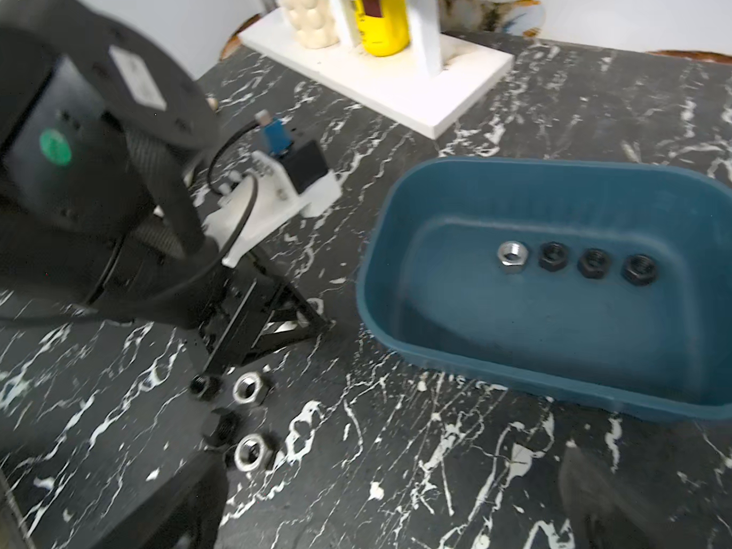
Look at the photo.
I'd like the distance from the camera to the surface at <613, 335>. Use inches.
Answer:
roughly 9.9 inches
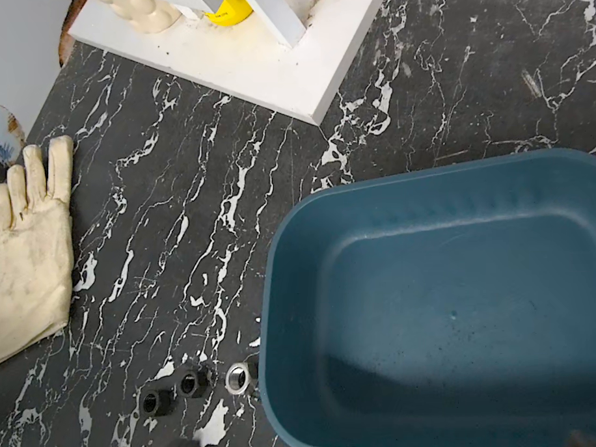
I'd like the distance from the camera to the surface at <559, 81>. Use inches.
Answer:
roughly 12.3 inches
